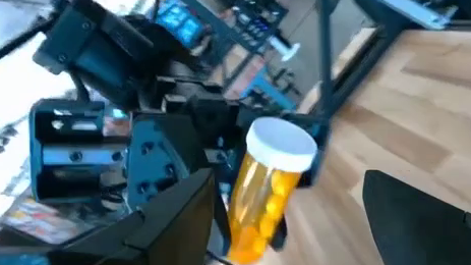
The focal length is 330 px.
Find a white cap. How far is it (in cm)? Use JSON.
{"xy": [282, 147], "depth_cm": 13.3}
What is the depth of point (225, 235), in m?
0.145
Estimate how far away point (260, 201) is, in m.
0.141
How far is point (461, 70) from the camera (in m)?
0.478
